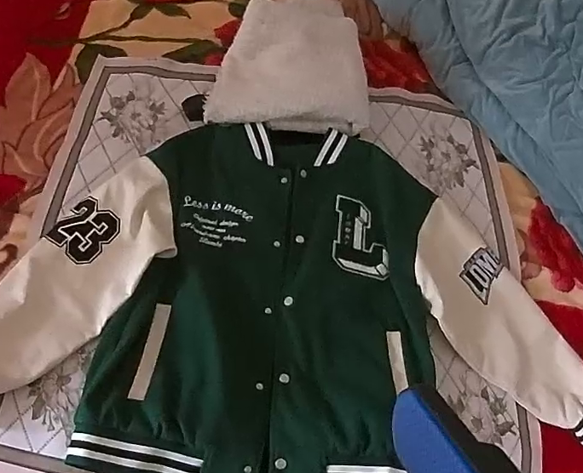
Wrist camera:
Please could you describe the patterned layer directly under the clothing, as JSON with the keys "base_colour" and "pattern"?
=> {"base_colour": "pale grey-white", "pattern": "diamond grid with flowers"}
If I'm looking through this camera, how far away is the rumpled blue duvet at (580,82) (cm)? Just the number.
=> 94.3
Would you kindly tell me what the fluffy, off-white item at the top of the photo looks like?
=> A folded fleecy cloth
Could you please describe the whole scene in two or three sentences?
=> A dark green varsity jacket with cream sleeves is laid out flat, with a folded fluffy white cloth just above its collar. Beneath it are a pale cloth with a grid and flower pattern and a red floral fabric, and a light blue quilted cover lies in the upper right. A smooth blue object pokes into view at the bottom.
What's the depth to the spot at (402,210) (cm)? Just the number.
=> 89.6
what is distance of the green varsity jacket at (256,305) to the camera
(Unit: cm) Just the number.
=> 77.0
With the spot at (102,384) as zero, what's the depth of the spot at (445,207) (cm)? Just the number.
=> 27.9
